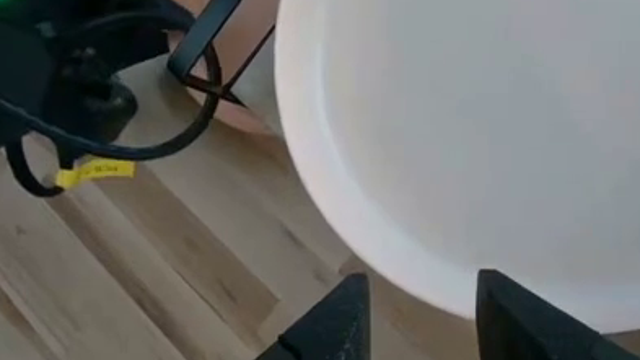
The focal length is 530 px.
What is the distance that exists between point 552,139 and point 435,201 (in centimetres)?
4.8

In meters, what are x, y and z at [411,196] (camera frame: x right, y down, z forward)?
(0.036, 0.006, 0.201)

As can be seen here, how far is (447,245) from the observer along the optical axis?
7.66 inches

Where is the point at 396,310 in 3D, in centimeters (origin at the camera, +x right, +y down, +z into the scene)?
(5.2, 8.8, 35.0)

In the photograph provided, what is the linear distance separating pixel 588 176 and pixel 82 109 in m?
0.25

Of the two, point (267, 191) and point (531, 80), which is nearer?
point (531, 80)

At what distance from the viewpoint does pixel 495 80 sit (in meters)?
0.19

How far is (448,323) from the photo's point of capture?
0.34 metres

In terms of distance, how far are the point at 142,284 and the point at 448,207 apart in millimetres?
307

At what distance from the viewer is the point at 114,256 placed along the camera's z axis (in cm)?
44.1

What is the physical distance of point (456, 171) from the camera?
0.20 meters

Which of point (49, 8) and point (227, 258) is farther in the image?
point (227, 258)

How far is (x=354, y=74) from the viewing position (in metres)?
0.21

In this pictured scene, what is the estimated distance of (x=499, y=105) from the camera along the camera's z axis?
19.2 centimetres

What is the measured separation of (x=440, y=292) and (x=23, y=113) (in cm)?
20.3

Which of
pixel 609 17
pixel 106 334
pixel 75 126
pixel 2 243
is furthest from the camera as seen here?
pixel 2 243

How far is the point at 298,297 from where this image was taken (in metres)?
0.38

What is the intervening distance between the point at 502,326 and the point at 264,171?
0.32m

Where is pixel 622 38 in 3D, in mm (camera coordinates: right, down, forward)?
(106, -50, 177)

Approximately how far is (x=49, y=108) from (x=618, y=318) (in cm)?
26.5

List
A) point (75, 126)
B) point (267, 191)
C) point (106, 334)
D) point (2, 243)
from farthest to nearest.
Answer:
point (2, 243) → point (106, 334) → point (267, 191) → point (75, 126)

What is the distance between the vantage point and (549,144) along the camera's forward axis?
7.22 inches

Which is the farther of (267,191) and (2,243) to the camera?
(2,243)
